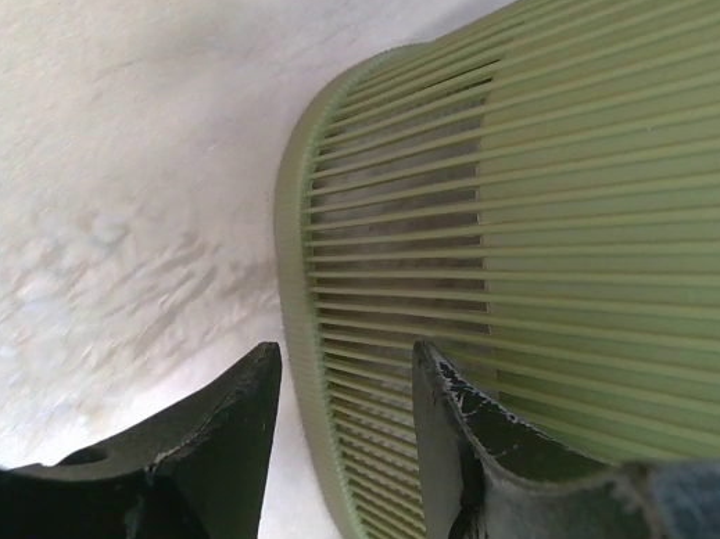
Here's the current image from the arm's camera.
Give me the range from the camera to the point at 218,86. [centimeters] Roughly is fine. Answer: 20 cm
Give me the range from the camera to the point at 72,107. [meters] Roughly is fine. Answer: 0.18 m
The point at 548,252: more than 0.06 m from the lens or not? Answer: yes
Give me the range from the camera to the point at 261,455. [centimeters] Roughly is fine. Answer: 12 cm
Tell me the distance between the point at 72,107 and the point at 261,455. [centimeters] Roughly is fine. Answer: 13 cm
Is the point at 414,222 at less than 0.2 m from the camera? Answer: yes
